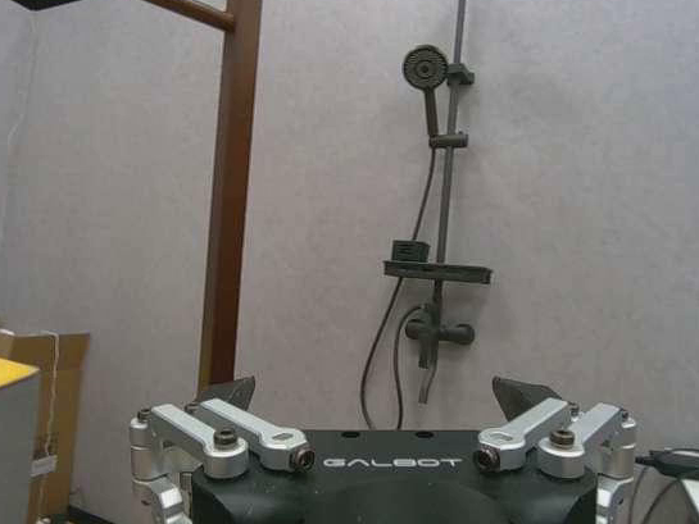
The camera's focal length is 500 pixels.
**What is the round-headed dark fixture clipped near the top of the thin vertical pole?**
It is a handheld shower head.

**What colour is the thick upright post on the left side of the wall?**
Reddish brown

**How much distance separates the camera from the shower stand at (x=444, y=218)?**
The camera is 1.40m from the shower stand at (x=444, y=218).

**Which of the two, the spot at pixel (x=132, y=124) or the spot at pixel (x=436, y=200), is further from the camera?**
The spot at pixel (x=132, y=124) is further away.

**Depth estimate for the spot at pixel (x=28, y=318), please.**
I'd say 2.14m.

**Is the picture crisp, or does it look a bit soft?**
The picture looks a bit soft and grainy, with fairly dull lighting.

